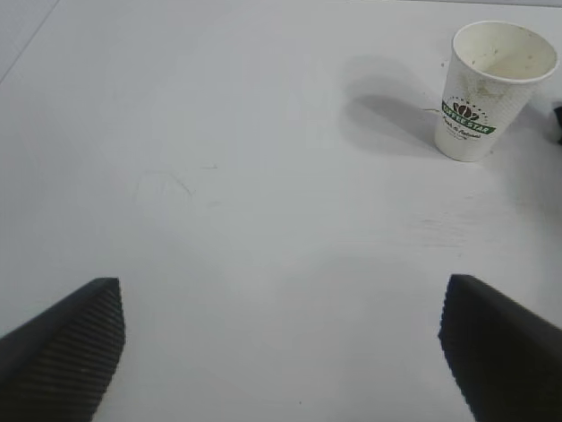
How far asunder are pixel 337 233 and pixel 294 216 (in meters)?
0.04

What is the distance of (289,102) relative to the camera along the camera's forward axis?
0.53 m

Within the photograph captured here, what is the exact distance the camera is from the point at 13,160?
1.575 ft

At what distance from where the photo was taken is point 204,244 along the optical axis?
42.3 cm

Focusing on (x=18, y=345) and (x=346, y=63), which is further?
(x=346, y=63)

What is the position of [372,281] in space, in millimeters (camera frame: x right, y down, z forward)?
(79, 61, 401)

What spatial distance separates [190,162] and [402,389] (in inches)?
11.42

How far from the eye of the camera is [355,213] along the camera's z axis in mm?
442

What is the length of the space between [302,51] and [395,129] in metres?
0.17

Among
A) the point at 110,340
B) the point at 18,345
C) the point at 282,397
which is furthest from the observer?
the point at 282,397

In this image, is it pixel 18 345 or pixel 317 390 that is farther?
pixel 317 390

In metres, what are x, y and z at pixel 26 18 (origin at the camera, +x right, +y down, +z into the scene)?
(-0.328, -0.248, 0.599)

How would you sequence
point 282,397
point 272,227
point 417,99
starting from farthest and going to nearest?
point 417,99, point 272,227, point 282,397

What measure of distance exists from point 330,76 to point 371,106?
6.7cm

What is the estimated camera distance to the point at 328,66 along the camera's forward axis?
56.6 centimetres

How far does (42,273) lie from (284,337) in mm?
216

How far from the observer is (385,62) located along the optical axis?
0.57m

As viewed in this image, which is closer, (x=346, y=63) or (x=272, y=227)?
(x=272, y=227)

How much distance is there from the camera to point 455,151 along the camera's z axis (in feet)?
1.56

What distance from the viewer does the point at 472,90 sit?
0.41 m

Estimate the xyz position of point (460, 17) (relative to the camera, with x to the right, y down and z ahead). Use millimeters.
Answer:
(244, -264, 624)

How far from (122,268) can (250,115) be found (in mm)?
218

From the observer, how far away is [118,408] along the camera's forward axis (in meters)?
0.34
